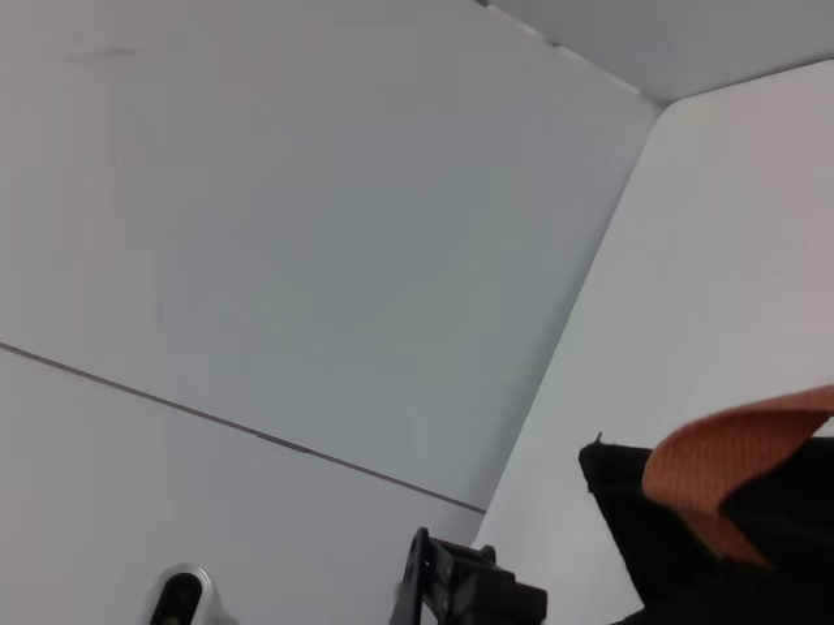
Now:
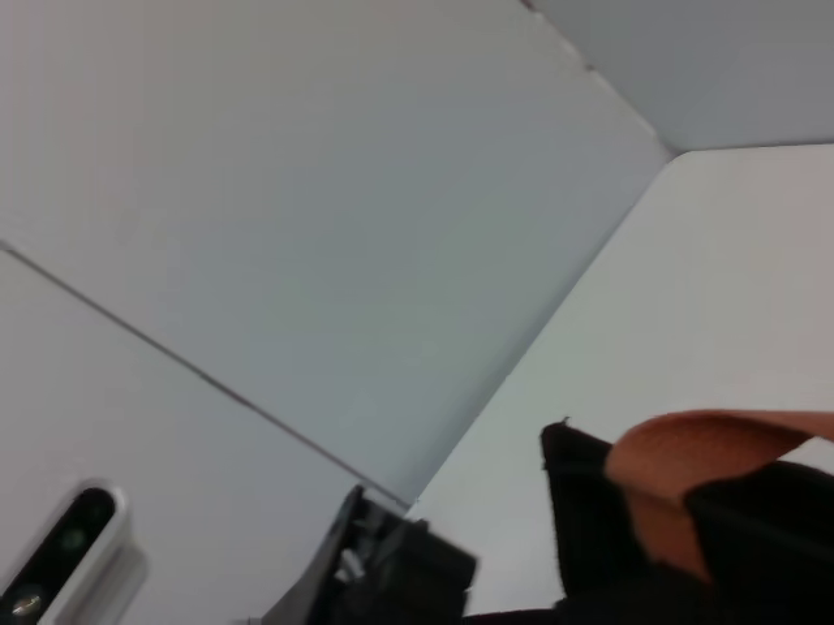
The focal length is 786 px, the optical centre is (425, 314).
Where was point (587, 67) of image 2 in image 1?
[552, 43]
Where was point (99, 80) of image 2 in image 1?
[93, 183]
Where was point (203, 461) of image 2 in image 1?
[278, 515]
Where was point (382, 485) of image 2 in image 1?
[452, 497]
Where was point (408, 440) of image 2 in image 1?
[468, 448]
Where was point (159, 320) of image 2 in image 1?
[204, 393]
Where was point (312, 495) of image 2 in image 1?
[388, 522]
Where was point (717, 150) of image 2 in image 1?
[702, 94]
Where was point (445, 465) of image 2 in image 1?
[509, 464]
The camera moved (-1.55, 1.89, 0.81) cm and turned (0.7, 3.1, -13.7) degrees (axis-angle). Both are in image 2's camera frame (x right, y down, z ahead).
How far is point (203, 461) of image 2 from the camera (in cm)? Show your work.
Same point in image 1: (278, 515)
Lens distortion: small
With the camera's turn undone = (278, 515) rotated by (-0.7, -3.1, 13.7) degrees = (188, 482)
Disparity in y = 482 - 461 = 21 px
Pixels from centre = 482 - 314 = 168 px
Depth = (focal length · move down - pixels from centre · move ahead) / disparity = (786 · 1.89 - 168 · 0.81) / 21 = (1485.54 - 136.08) / 21 = 1349.46 / 21 = 64.3 cm
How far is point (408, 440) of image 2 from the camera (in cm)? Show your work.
Same point in image 1: (468, 448)
Lens distortion: small
With the camera's turn undone = (468, 448) rotated by (-0.7, -3.1, 13.7) degrees = (392, 459)
Disparity in y = 459 - 440 = 19 px
Pixels from centre = 459 - 314 = 145 px
Depth = (focal length · move down - pixels from centre · move ahead) / disparity = (786 · 1.89 - 145 · 0.81) / 19 = (1485.54 - 117.45) / 19 = 1368.09 / 19 = 72.0 cm
